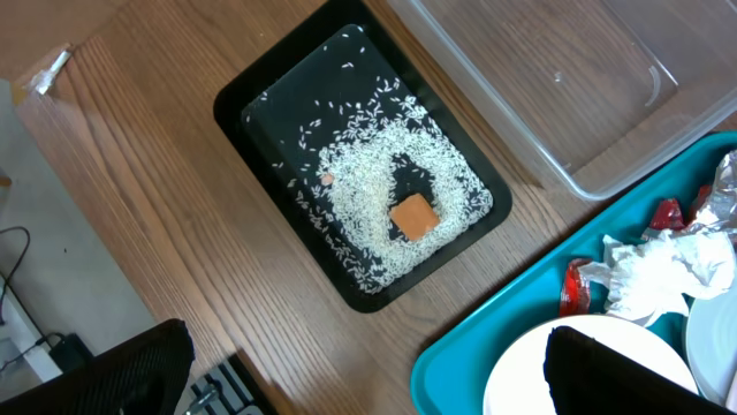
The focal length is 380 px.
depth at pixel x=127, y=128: 43.1 cm.
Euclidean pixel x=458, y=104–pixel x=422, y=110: 3.8 cm.
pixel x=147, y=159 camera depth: 42.8 cm.
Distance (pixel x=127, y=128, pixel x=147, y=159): 4.5 cm.
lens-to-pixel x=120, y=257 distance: 43.4 cm.
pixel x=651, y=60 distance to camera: 36.0 cm.
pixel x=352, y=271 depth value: 39.5 cm.
